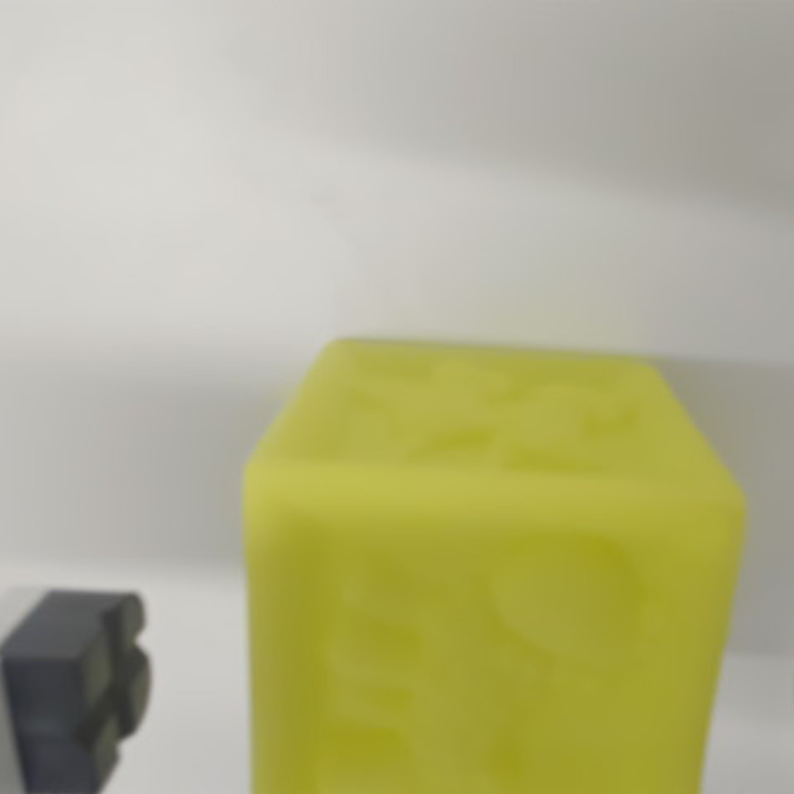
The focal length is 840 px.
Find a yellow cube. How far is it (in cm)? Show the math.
Pixel: (493, 536)
Edge pixels: (248, 567), (736, 567)
Size in the image = 736 - 248 = 488 px
Real size ~ 5.3 cm
Depth = focal length * real size / size in the image = 840 * 5.3 / 488 = 9.1 cm
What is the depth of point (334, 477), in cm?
8.9
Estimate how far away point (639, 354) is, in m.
0.135
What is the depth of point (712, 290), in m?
0.132
